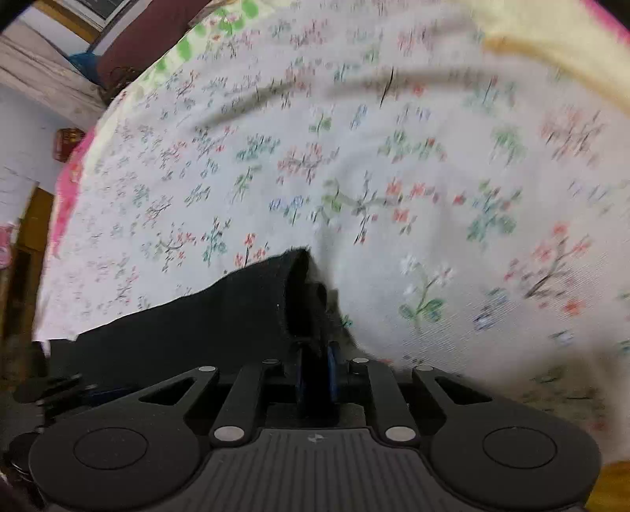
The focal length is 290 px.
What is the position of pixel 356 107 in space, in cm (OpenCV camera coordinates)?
(3.7, -16.4, 24.6)

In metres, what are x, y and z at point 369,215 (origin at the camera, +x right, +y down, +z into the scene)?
(0.036, -0.044, 0.201)

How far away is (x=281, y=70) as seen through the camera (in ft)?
1.000

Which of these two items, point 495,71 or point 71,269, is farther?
point 71,269

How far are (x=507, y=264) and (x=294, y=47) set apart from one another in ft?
1.231

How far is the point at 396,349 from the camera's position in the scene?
0.534ft

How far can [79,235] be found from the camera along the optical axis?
0.519m

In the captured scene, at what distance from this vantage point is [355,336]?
0.173 metres

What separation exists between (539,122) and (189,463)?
0.910ft

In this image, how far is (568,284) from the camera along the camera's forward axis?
12.5 centimetres

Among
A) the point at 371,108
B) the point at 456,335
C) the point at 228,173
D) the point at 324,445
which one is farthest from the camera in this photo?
the point at 228,173

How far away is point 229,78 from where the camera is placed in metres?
0.348

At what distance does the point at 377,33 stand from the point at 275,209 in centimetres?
27.1

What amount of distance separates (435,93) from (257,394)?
26.5 centimetres

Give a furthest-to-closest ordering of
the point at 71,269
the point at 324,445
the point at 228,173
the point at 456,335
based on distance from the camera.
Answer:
the point at 71,269
the point at 228,173
the point at 456,335
the point at 324,445

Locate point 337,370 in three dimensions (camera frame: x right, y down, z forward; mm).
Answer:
(7, 32, 96)

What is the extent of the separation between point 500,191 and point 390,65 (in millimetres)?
182

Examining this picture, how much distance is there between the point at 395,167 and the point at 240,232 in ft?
0.472

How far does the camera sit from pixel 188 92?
0.395 metres

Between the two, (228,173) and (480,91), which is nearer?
(480,91)

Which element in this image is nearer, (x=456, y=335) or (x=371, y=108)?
(x=456, y=335)

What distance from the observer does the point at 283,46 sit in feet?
1.032

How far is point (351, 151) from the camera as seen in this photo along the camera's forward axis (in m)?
0.235
